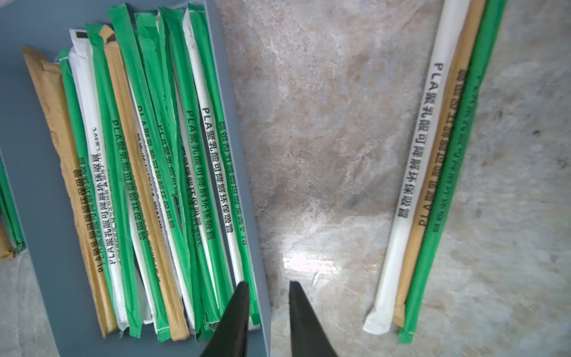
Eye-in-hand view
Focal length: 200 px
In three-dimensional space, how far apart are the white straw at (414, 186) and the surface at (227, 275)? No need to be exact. 6 inches
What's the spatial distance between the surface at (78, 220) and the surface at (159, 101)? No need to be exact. 5 inches
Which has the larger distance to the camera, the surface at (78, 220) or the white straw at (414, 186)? the surface at (78, 220)
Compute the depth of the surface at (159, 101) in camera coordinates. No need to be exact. 6 inches
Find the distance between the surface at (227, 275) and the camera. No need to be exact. 6 inches
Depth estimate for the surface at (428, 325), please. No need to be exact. 6 inches
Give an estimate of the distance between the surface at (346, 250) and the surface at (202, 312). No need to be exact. 5 inches
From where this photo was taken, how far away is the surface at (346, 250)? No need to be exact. 6 inches
